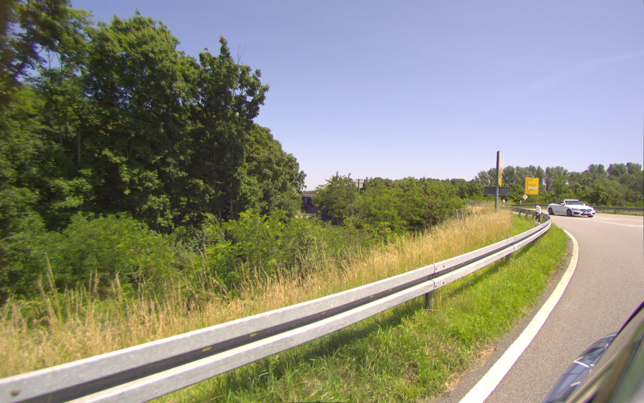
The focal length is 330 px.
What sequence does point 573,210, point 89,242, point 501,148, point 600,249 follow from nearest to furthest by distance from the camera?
point 600,249, point 89,242, point 501,148, point 573,210

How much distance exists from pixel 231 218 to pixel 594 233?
2383cm

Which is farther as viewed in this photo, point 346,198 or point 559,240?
point 346,198

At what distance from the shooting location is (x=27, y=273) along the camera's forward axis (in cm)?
1621

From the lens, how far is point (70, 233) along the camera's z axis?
707 inches

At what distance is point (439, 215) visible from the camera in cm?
2301

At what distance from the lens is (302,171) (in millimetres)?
57229

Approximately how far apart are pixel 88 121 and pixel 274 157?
14866 millimetres

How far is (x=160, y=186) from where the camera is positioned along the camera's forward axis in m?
25.7

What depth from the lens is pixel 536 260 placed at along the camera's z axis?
24.4ft

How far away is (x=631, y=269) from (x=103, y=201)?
29.7 m

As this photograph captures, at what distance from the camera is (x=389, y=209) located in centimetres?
2614

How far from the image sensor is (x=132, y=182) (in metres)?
25.1

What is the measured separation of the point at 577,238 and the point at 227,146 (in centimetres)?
2414

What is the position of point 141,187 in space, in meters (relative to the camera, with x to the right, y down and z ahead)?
(-12.76, -0.72, 24.03)

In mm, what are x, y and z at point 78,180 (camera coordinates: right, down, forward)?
(-16190, -1119, 22518)

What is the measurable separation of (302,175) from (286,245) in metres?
49.8

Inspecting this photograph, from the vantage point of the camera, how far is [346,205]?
197 feet

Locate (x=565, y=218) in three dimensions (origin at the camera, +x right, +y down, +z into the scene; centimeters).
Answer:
(1814, 149, 2439)

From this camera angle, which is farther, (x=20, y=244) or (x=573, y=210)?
(x=573, y=210)

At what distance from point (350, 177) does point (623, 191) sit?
137ft

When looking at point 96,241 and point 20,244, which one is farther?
point 96,241

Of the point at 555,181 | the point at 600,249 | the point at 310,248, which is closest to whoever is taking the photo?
the point at 310,248
